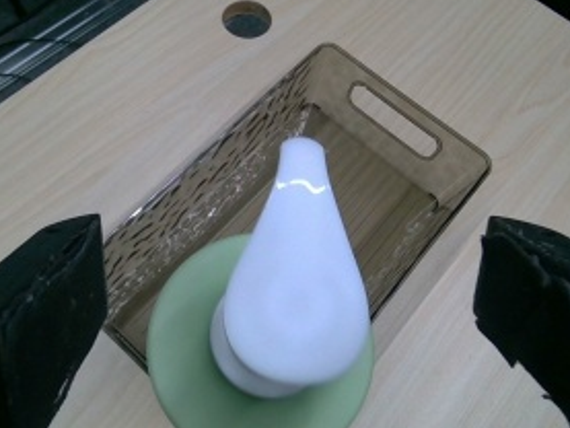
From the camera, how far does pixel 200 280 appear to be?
0.500 feet

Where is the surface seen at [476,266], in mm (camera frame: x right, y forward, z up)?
(156, 379, -43)

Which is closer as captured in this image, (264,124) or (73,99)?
(264,124)

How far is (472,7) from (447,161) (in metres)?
0.235

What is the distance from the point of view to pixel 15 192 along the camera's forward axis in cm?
35.1

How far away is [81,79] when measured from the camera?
398 mm

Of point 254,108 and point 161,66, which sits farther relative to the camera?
point 161,66

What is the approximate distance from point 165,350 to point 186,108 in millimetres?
296

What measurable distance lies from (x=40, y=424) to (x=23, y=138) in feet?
1.212

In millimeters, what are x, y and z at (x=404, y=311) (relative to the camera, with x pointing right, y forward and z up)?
(93, 357, -77)

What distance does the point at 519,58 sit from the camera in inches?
18.52

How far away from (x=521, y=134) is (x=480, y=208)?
0.094 m

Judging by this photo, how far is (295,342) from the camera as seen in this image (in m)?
0.100

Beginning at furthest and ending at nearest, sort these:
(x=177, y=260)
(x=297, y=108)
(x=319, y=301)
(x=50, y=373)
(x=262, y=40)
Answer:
(x=262, y=40) > (x=297, y=108) > (x=177, y=260) > (x=319, y=301) > (x=50, y=373)

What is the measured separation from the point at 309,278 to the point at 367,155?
32.5 cm

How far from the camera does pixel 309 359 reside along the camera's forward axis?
100mm

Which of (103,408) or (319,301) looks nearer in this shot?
(319,301)

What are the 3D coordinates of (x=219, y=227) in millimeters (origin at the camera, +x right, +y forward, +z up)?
(-54, 361, -11)

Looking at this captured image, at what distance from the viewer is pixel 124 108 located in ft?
1.287

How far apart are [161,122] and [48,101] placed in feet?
0.342

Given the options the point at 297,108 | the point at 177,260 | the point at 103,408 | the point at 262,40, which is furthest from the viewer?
the point at 262,40

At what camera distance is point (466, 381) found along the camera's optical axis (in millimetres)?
345

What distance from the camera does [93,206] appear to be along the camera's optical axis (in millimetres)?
355
